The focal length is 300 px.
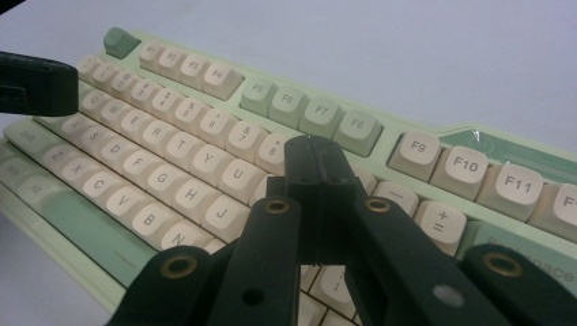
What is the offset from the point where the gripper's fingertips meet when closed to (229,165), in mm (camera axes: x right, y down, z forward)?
(-36, -8, 27)

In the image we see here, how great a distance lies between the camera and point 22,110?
0.130 metres

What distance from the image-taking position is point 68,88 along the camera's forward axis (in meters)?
0.137

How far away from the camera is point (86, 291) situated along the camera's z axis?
14.6 centimetres

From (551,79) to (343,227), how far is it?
0.657 feet

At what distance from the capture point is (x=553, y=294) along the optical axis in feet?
0.146

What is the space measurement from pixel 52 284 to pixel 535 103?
0.286m

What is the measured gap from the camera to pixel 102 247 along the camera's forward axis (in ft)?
0.425

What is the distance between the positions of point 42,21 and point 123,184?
28.0cm

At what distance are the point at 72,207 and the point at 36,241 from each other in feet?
0.083

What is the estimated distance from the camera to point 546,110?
0.560ft

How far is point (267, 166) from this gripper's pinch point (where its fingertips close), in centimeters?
3.2

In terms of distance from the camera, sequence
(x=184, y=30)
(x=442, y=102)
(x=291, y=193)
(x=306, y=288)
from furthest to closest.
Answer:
(x=184, y=30), (x=442, y=102), (x=306, y=288), (x=291, y=193)

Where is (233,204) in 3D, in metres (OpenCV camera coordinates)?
(-0.024, 0.018, 0.130)

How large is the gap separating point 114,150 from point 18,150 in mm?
72

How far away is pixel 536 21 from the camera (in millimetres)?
210

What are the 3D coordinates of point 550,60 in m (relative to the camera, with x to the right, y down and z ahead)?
(0.170, -0.067, 0.190)

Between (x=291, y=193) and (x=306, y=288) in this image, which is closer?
(x=291, y=193)

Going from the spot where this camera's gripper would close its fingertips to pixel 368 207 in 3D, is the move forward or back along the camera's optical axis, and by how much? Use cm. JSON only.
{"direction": "back", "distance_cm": 5.0}

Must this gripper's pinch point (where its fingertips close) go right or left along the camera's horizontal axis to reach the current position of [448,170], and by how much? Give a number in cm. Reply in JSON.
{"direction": "right", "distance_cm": 5.5}

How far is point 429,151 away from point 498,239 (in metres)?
0.040

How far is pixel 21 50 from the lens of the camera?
0.907 ft

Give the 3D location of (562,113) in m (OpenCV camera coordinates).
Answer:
(0.158, -0.029, 0.168)

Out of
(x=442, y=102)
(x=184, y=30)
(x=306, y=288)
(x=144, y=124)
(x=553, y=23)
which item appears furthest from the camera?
(x=184, y=30)

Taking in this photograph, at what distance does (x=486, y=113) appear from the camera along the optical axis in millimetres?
176

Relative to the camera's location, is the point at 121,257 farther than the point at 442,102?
No

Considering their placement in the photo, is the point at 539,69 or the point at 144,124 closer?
the point at 144,124
